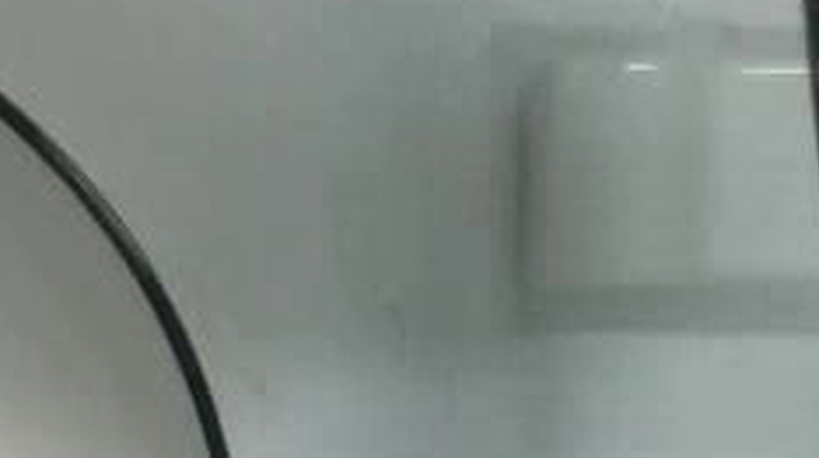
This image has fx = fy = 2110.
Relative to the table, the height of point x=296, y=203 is 0 millimeters.
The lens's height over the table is 297 millimeters.
